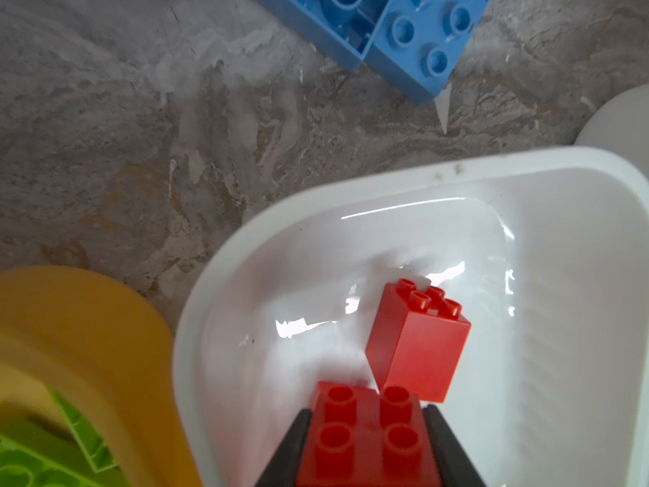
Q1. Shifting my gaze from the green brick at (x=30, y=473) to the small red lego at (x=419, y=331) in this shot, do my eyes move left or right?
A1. Right

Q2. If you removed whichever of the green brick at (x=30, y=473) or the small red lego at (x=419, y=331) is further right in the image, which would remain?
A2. The green brick

